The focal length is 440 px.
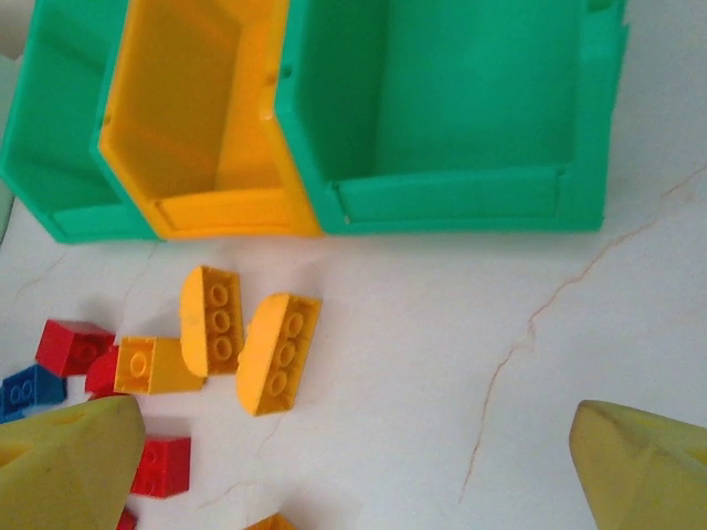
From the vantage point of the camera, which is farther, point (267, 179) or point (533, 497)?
point (267, 179)

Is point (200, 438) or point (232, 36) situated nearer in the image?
point (200, 438)

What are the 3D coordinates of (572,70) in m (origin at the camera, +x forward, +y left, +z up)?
(0.199, -0.102, 0.090)

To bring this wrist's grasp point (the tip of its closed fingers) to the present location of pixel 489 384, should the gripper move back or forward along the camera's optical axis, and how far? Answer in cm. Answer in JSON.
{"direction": "forward", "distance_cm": 10.0}

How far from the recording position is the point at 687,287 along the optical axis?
0.545 ft

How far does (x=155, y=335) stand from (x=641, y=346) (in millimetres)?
286

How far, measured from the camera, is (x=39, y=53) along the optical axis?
0.309 m

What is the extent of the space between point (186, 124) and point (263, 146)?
5.0 cm

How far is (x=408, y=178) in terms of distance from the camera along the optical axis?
179 mm

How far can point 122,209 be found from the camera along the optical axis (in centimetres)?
27.3

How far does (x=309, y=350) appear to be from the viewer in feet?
0.792

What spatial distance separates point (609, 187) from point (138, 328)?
12.01 inches

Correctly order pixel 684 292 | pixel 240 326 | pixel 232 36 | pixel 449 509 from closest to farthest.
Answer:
pixel 684 292, pixel 449 509, pixel 240 326, pixel 232 36

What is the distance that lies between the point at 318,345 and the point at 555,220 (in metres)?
0.136

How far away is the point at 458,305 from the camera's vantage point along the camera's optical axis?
0.207 m

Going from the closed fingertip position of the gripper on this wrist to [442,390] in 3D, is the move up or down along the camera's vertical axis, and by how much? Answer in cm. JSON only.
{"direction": "down", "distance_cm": 2.5}

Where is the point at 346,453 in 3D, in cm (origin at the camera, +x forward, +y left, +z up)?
(22.0, 0.3, -9.6)

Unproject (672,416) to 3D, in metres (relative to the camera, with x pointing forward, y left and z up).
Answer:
(0.161, -0.120, -0.057)

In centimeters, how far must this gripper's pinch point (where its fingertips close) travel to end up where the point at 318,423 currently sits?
14.7

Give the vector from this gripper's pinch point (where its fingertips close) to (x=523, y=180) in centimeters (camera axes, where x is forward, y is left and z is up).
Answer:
(6.5, -6.2, 6.5)

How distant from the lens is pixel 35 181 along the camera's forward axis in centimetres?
30.7

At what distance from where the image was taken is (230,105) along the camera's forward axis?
0.304m

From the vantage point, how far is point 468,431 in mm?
194

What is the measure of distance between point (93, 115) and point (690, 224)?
0.392 metres

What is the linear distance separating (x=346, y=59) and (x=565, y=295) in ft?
0.489

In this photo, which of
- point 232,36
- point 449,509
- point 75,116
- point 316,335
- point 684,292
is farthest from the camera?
point 75,116

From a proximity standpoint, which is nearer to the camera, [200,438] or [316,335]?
[316,335]
